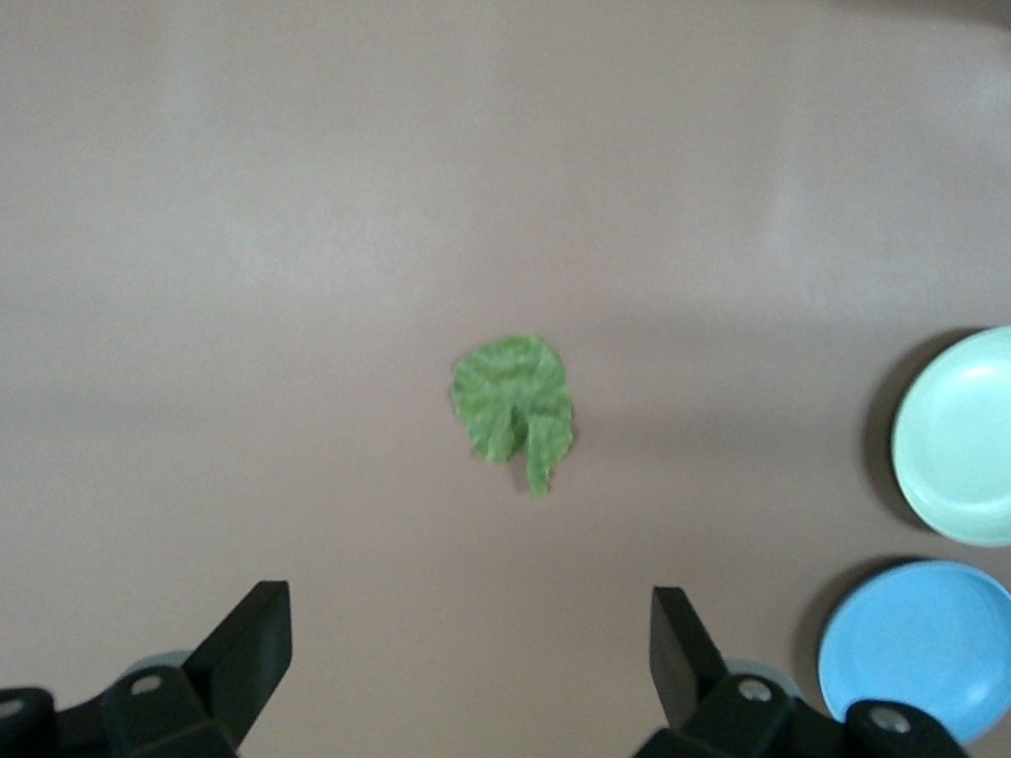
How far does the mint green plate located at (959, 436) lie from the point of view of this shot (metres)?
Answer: Around 0.550 m
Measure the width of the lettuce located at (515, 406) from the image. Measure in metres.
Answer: Around 0.097 m
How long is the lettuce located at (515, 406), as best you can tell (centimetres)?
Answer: Around 14.4 cm
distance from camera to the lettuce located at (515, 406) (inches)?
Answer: Around 21.3 in
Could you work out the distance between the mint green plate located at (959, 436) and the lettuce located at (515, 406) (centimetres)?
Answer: Around 40.3 cm
